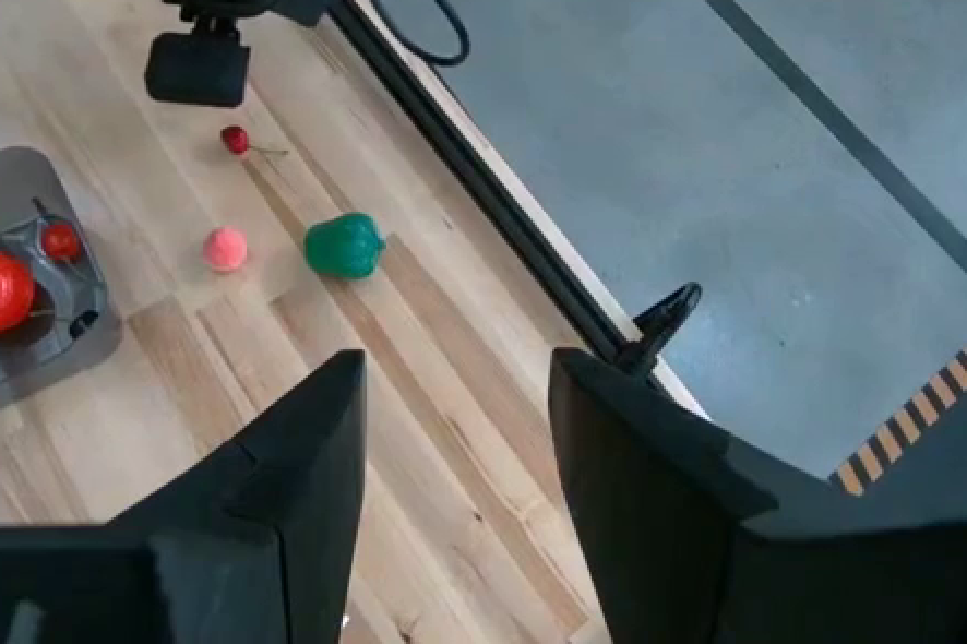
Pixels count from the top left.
### The green pepper near (x=345, y=243) less wide than 3 cm?
No

